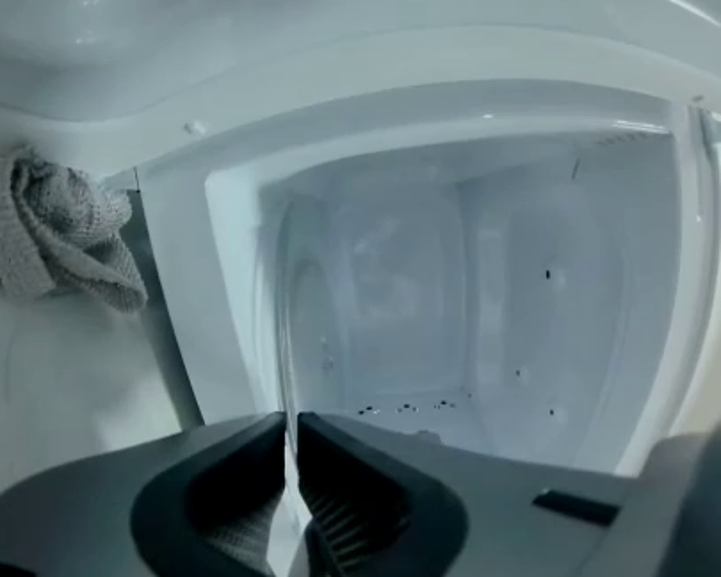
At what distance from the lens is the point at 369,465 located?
0.226 feet

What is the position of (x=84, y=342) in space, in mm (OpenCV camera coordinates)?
(-88, 19, 57)

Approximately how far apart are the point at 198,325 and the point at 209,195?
44mm

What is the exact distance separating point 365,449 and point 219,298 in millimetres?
66

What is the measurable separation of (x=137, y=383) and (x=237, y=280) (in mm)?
61

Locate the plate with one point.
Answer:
[312,298]

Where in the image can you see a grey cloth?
(34, 227)

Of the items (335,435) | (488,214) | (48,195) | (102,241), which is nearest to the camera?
(48,195)

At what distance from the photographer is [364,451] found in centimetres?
7.5

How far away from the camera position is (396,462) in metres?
0.069

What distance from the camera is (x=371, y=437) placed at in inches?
3.33

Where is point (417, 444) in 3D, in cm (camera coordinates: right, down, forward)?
(1.9, 4.8, 7.9)

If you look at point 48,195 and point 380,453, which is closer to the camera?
point 48,195

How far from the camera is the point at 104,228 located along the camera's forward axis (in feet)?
0.177

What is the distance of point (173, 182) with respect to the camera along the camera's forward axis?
6.5cm

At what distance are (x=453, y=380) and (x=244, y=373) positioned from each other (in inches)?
12.90

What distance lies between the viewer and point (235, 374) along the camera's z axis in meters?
0.086

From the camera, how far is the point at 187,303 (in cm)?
7.7

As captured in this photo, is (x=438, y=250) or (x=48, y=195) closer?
(x=48, y=195)
